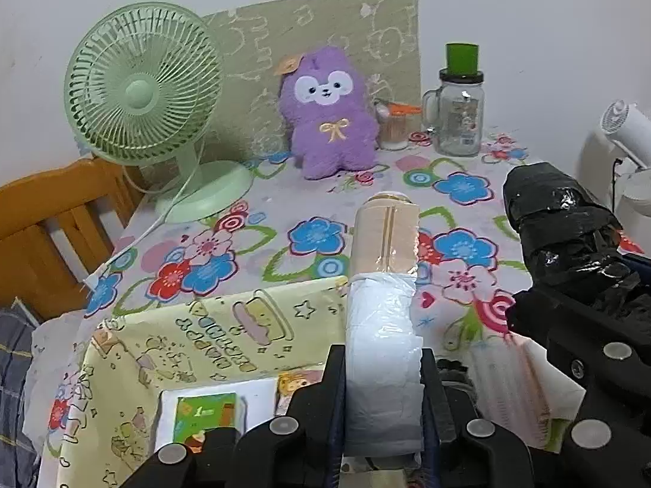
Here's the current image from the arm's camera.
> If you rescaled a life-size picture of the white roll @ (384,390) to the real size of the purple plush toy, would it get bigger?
Yes.
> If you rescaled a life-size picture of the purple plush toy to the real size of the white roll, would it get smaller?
Yes.
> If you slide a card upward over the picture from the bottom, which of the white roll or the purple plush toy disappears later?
The purple plush toy.
